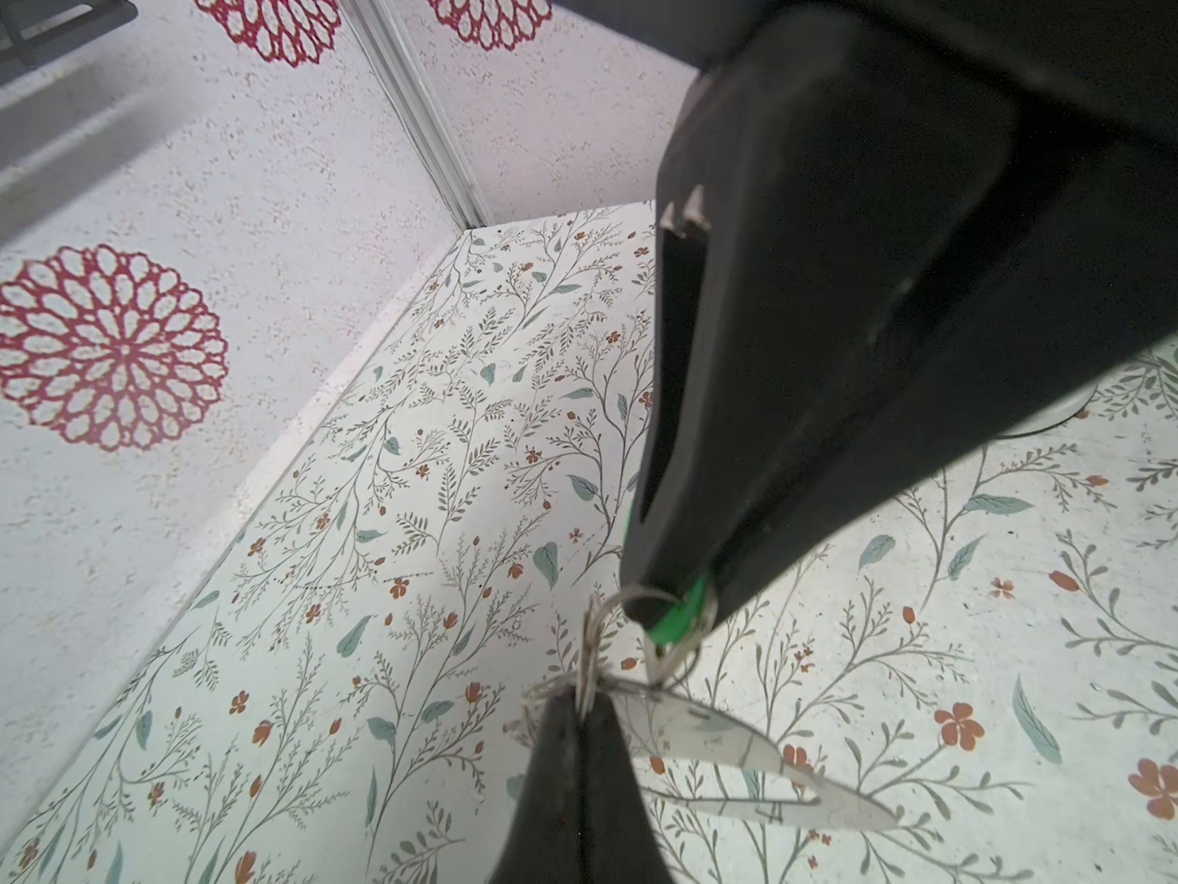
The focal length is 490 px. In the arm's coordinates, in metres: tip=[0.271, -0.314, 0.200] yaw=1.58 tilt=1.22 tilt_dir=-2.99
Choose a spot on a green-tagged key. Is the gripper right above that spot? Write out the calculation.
Green-tagged key: at (681, 623)
Where the gripper would land: (722, 832)
Offset right in the image ≈ 0.025 m, after correcting for the viewing angle (in raw pixels, the point is left of the landing spot)
Offset up in the image ≈ 0.006 m
Image right, in the arm's axes = (cos(yaw), sin(yaw)) = (cos(1.58), sin(1.58)) = (-0.009, 1.000)
Image up, in the arm's axes = (-sin(yaw), cos(yaw)) = (-1.000, -0.009)
Move = offset right · image right + offset up · image up = 0.025 · (-0.009, 1.000) + 0.006 · (-1.000, -0.009) = (-0.006, 0.025) m
Target = tip + move = (0.271, -0.314) + (-0.006, 0.025) = (0.265, -0.289) m
Distance to move = √((-0.006)² + 0.025²) = 0.026 m
Lined up (within 0.02 m)? 0.026 ≥ 0.02, so no
